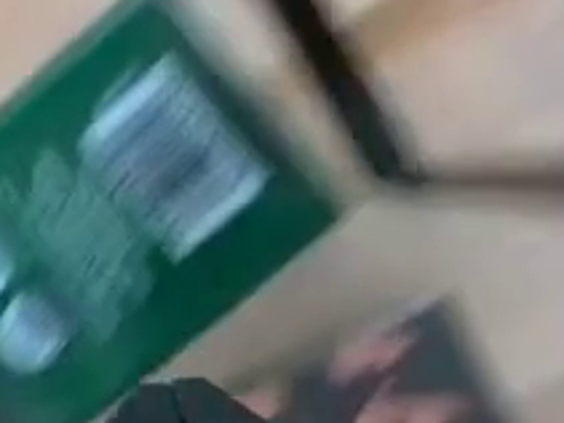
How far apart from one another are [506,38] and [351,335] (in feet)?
0.226

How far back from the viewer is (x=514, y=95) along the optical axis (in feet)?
0.640

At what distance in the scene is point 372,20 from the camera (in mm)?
191

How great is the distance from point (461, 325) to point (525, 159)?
0.037 meters

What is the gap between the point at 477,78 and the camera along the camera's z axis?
7.64 inches

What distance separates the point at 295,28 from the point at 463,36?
0.034m

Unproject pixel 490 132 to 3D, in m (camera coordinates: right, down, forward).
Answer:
(0.042, -0.016, 0.195)

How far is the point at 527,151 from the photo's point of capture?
196 mm

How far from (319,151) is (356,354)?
4.4 centimetres

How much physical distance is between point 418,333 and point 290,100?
0.057 meters

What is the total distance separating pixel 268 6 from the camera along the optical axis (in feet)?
0.619

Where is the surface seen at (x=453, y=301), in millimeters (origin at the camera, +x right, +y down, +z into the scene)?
(35, 19, 196)

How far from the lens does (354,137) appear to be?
19.2cm

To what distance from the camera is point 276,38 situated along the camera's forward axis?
18.9cm

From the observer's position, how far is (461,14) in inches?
7.60

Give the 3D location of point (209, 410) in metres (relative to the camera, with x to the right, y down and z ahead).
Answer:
(-0.008, 0.021, 0.091)

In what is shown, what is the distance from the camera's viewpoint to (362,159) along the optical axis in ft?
0.632
